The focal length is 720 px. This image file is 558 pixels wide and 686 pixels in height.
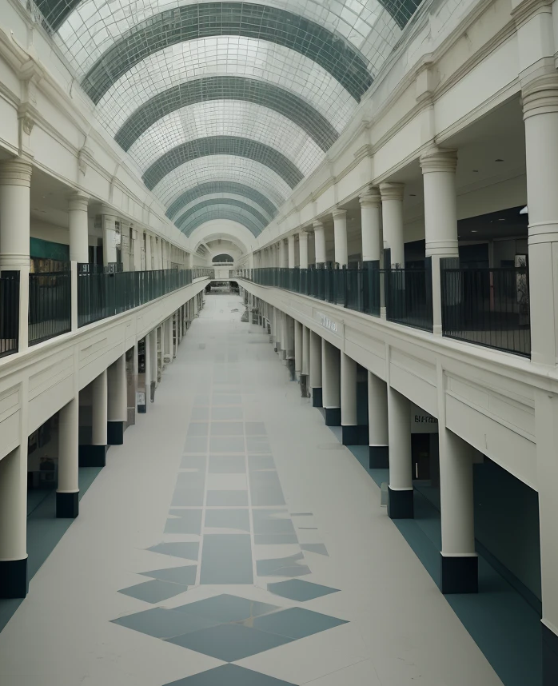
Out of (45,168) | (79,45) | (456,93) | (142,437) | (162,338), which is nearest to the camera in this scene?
(456,93)

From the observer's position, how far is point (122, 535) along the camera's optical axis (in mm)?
17419

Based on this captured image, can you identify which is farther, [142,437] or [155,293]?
[155,293]

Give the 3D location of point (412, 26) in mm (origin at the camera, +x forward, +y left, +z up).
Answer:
(17473, -3184, 7539)

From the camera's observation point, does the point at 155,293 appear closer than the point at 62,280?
No

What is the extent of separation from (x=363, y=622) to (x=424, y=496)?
8.43 metres

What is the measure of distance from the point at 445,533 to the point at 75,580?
25.1 feet

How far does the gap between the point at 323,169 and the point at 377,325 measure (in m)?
13.2

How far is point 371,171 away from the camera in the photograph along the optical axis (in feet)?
68.6

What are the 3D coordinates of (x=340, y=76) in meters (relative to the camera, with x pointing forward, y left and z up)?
(28.11, -2.37, 10.28)

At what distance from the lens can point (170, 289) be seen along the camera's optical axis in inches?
1901

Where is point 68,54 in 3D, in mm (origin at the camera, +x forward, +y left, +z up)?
(22580, 6628, 9040)

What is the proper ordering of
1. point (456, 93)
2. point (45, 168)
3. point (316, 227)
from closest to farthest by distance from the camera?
1. point (456, 93)
2. point (45, 168)
3. point (316, 227)

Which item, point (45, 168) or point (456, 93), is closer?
point (456, 93)

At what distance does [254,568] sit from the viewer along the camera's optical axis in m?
15.4

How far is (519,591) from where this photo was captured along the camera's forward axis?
14.2 meters

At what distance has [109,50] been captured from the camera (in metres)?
26.7

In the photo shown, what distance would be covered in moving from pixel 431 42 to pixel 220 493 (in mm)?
13131

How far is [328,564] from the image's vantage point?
1566 cm

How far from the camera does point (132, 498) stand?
20.5 meters

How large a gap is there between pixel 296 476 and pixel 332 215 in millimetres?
12377

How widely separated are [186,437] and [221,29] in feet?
59.0

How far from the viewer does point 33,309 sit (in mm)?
14985
